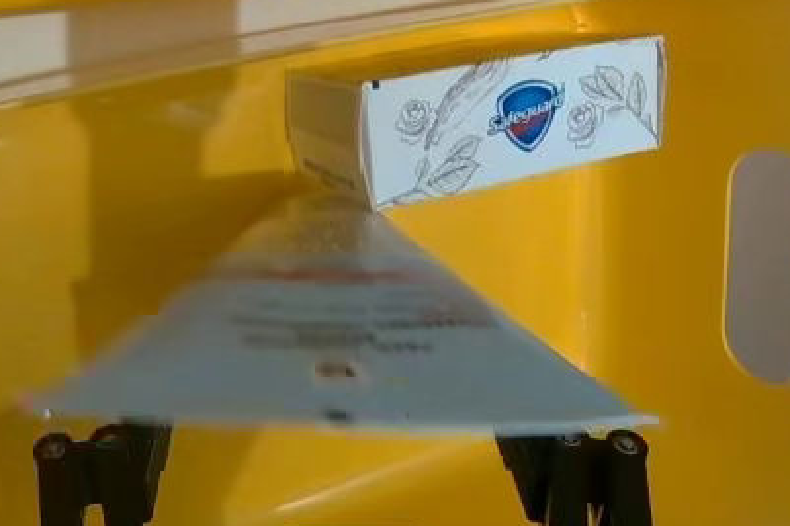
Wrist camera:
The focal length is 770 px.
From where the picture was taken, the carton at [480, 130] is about 20.2 cm away.
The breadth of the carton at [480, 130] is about 3.3 cm.
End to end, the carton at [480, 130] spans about 10.9 cm.
